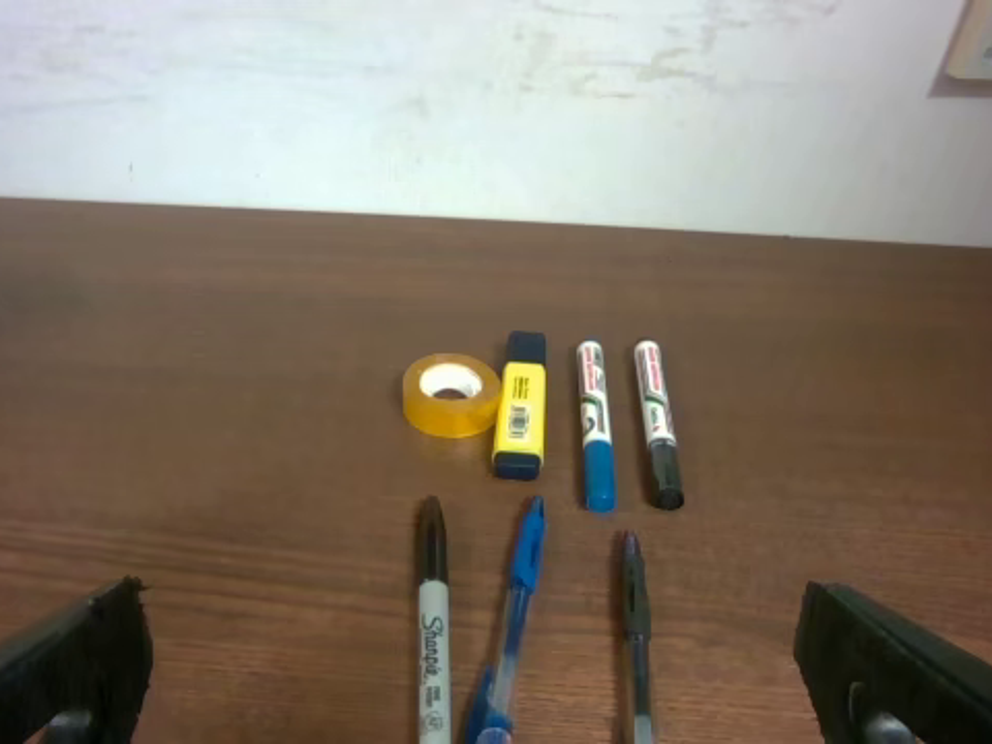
**Which side of the blue pen near (598, 451) needs a block so the yellow tape roll can't slide sideways into it, left or right, from the camera's view?**
left

**If the yellow tape roll were mistakenly moved to exactly where the black pen near (639, 639) is, would it shift to the left or right?**
right

**Which of the black pen near (639, 639) or the yellow tape roll has the larger y coordinate if y increases upward in the image?**
the yellow tape roll

